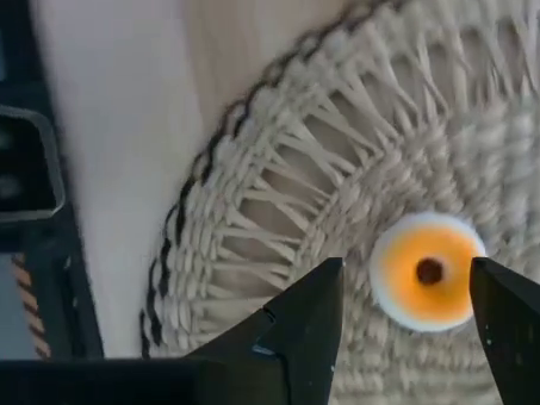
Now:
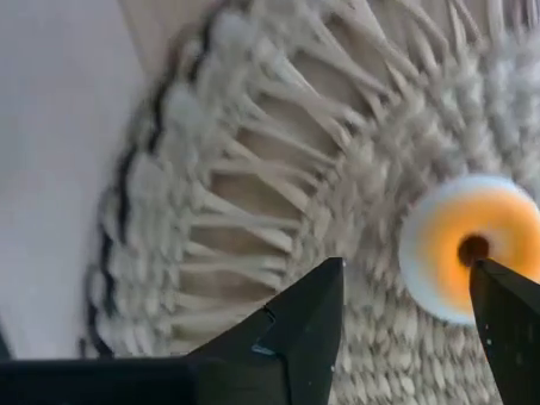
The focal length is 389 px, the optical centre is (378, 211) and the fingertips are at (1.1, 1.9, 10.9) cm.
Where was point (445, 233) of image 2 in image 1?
[406, 257]
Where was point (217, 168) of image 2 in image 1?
[246, 196]
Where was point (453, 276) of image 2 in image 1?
[413, 293]
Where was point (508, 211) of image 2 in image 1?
[456, 243]
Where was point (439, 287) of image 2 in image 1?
[402, 301]
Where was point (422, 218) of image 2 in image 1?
[387, 243]
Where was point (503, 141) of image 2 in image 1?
[464, 188]
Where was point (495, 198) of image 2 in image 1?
[446, 232]
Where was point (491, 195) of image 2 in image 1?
[443, 230]
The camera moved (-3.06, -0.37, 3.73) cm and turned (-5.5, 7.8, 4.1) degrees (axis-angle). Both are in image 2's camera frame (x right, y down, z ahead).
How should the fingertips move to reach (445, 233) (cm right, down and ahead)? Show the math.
Match in image 1: (406, 257)
Lens distortion: small
Without the rotation = (406, 257) rotated by (5.5, -7.8, -4.1) degrees = (355, 219)
Shift in x = 355 − 445 = -90 px
Pixels from centre = 355 − 378 = -23 px
Depth = (focal length × move right − pixels from centre × move ahead) ÷ shift = (389 × (-3.06) − (-23) × 3.73) ÷ (-90) = (-1190.34 − (-85.79)) ÷ (-90) = -1104.55 ÷ (-90) = 12.3 cm
Right of the camera = (x − centre x) × depth ÷ focal length = (445 − 378) × 12.3 ÷ 389 = 2.1 cm
Down from the camera = (y − centre y) × depth ÷ focal length = (233 − 211) × 12.3 ÷ 389 = 0.7 cm
Offset = (right, down, depth) − fingertips = (2.1, 0.7, 12.3) − (1.1, 1.9, 10.9) = (1.0, -1.2, 1.4) cm
Would closing now pinch that exact spot? no
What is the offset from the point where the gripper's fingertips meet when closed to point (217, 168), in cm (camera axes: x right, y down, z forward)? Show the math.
Match in image 1: (246, 196)
Lens distortion: small
Without the rotation = (246, 196) rotated by (5.5, -7.8, -4.1) degrees = (180, 168)
Shift in x = 180 − 217 = -37 px
Pixels from centre = 180 − 378 = -198 px
Depth = (focal length × move right − pixels from centre × move ahead) ÷ shift = (389 × (-3.06) − (-198) × 3.73) ÷ (-37) = (-1190.34 − (-738.54)) ÷ (-37) = -451.8 ÷ (-37) = 12.2 cm
Right of the camera = (x − centre x) × depth ÷ focal length = (217 − 378) × 12.2 ÷ 389 = -5.0 cm
Down from the camera = (y − centre y) × depth ÷ focal length = (168 − 211) × 12.2 ÷ 389 = -1.3 cm
Offset = (right, down, depth) − fingertips = (-5.0, -1.3, 12.2) − (1.1, 1.9, 10.9) = (-6.1, -3.2, 1.3) cm
Would closing now pinch that exact spot? no
